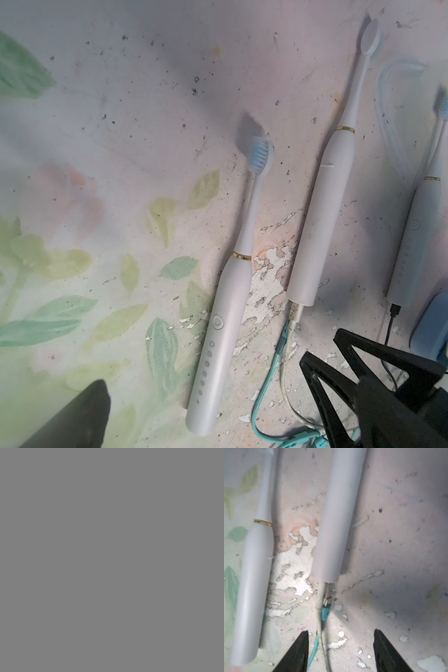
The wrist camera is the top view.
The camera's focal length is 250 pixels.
> whats the distance to the black lead at (390, 329) from the gripper fingers
a: 88.5 cm b: 145.9 cm c: 53.7 cm d: 32.6 cm
d
